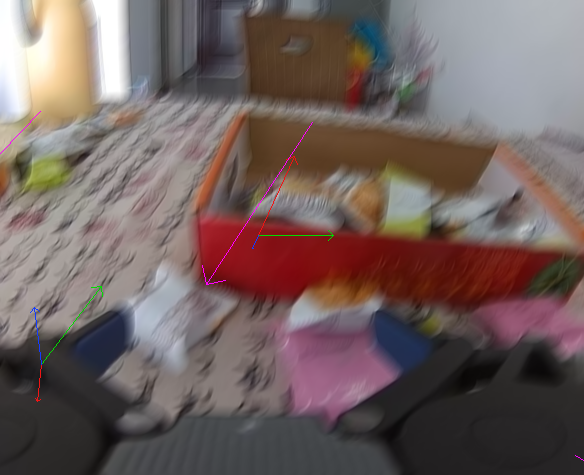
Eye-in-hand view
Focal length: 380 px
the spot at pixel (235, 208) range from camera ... 36 cm
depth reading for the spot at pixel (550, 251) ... 24 cm
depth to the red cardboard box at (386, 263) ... 24 cm
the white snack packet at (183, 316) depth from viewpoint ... 22 cm
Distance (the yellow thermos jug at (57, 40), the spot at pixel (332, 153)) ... 48 cm
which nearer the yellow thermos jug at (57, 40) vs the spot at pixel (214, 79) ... the yellow thermos jug at (57, 40)
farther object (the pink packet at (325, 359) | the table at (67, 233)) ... the table
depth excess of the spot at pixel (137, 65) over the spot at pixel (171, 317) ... 237 cm
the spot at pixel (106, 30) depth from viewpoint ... 218 cm
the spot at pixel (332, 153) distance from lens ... 43 cm
